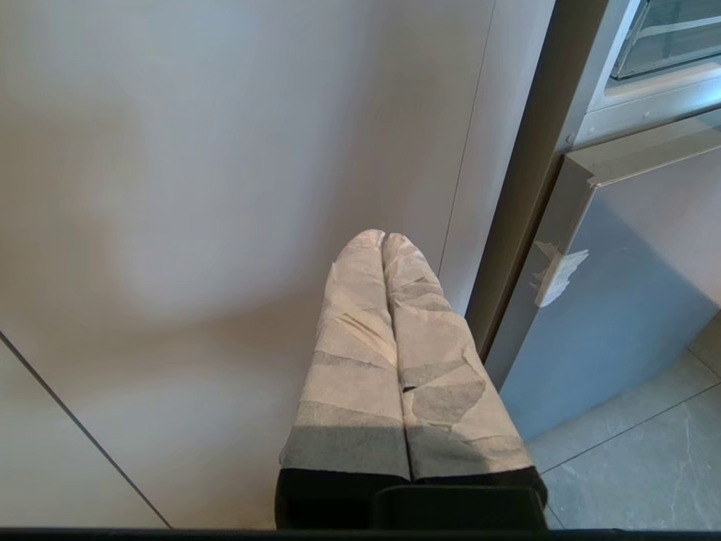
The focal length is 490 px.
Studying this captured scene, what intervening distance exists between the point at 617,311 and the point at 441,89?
0.536 metres

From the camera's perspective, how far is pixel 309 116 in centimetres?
40.0

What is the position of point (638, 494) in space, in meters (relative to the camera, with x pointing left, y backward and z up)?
(-0.608, -1.097, -0.494)

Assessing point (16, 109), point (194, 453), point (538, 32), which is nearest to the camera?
point (16, 109)

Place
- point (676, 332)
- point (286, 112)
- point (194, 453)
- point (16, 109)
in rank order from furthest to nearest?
point (676, 332) > point (194, 453) > point (286, 112) > point (16, 109)

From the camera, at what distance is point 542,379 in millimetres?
873

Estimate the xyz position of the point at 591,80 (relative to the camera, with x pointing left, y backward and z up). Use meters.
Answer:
(-0.230, -0.502, 0.191)

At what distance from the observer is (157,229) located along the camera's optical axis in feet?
1.332

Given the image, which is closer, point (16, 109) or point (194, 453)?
point (16, 109)

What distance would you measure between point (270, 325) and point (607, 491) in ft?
3.088

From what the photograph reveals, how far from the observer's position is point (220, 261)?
18.20 inches

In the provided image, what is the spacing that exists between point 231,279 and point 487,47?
1.049ft

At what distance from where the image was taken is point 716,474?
1.132m

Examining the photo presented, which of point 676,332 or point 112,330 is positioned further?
point 676,332

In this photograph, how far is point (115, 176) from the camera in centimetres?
35.8

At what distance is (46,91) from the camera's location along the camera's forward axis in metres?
0.299

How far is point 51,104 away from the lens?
30.5 cm

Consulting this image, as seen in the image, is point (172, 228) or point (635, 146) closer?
point (172, 228)

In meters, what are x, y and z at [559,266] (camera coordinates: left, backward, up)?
(-0.236, -0.599, 0.005)

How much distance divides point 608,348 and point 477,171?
54.7 centimetres

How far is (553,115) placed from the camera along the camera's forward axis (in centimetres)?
53.4

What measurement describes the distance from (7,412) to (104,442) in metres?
0.133

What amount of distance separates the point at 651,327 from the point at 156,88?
0.958m
